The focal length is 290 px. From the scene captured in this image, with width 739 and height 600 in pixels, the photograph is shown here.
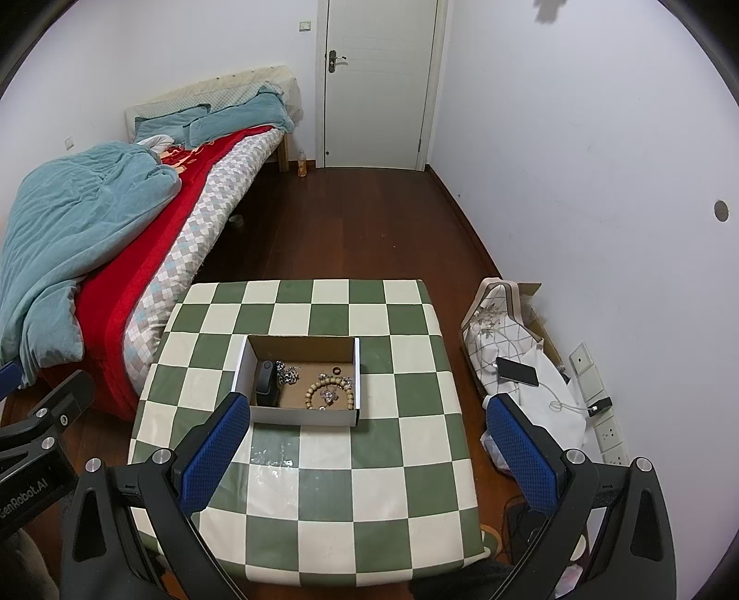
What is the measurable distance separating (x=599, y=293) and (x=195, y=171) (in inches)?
62.00

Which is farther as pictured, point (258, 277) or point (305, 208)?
point (305, 208)

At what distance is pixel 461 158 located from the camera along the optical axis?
5.147 feet

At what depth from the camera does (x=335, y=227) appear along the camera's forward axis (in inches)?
61.44

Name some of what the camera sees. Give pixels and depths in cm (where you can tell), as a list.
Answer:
- open white cardboard box (304, 417): 38.0 cm
- green-and-cream checked table (360, 484): 35.4 cm
- black watch (265, 378): 40.0 cm
- bag (503, 341): 84.5 cm
- small dark ring (336, 370)
- phone (517, 370): 76.9 cm

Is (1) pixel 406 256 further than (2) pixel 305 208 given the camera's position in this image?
No

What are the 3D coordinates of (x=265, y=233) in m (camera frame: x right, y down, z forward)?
(-0.576, -0.456, 1.498)

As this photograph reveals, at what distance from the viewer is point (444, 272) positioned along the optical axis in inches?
53.85

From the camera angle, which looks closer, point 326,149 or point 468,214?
point 468,214

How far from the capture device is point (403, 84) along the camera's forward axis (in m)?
1.660

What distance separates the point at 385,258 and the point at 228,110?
1.615m

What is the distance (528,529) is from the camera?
1.921 ft

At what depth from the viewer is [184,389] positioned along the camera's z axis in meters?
0.420

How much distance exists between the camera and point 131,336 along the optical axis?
1.491 ft

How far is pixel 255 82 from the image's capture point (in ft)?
4.834

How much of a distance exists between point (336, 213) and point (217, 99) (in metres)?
1.421

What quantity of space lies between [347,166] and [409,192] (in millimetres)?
668

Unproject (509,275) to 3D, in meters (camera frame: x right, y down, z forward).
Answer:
(0.648, -0.174, 1.180)
